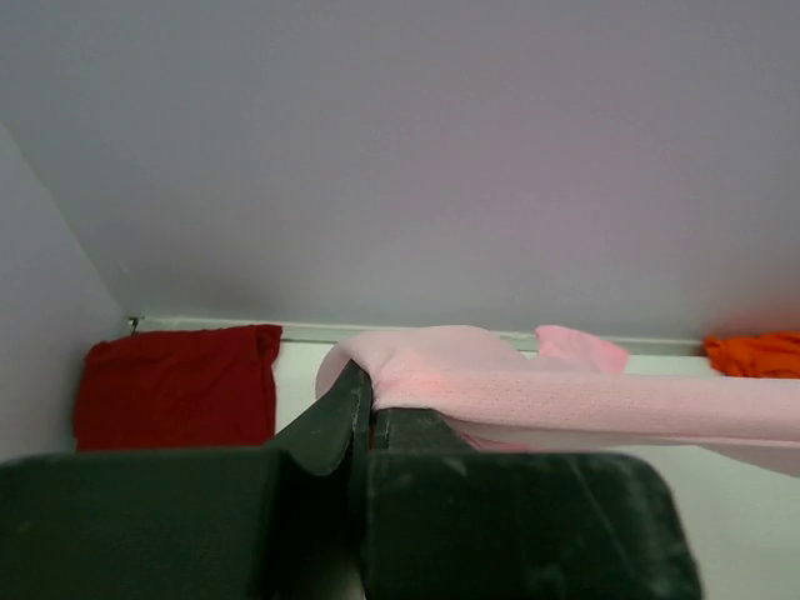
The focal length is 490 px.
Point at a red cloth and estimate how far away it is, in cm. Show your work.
Location: (163, 388)
Opposite edges: (79, 392), (274, 384)
Size in pixels = sqrt((274 - 79)^2 + (392 - 384)^2) = 195 px
Actual size ≈ 24.5 cm
Distance from the camera = focal length * actual size / size in pixels = 490 * 24.5 / 195 = 61.6 cm
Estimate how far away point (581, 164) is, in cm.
53.9
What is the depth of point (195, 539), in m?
0.031
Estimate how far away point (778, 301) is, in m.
0.716
